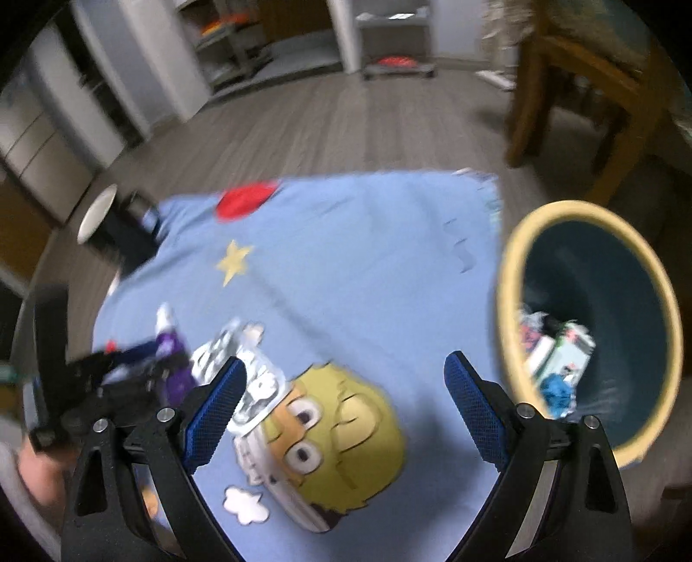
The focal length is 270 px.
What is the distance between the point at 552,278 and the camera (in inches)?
11.17

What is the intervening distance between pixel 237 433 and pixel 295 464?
0.057 m

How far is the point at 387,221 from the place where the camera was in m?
0.252

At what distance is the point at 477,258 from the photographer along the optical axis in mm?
212

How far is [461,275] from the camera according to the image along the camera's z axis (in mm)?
209

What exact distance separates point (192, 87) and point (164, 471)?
2.135 metres

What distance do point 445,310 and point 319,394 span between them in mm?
120

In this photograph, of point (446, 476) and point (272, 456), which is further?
point (272, 456)

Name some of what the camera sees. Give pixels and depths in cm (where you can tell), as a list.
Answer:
- foil wrapper [255, 389]: 19.5 cm
- bottle [175, 346]: 21.9 cm
- wooden chair [592, 63]

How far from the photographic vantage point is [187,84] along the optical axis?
3.862 ft

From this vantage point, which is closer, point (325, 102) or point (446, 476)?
point (446, 476)

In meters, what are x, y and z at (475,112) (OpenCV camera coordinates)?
(0.462, -0.626, 0.728)

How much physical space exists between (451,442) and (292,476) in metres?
0.123

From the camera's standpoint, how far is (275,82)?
1216mm

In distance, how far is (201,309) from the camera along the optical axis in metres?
0.252

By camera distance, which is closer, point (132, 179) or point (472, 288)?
point (472, 288)

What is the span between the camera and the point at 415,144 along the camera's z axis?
671mm

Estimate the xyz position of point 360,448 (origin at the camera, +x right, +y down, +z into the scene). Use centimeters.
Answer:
(1.0, 12.0, 17.0)
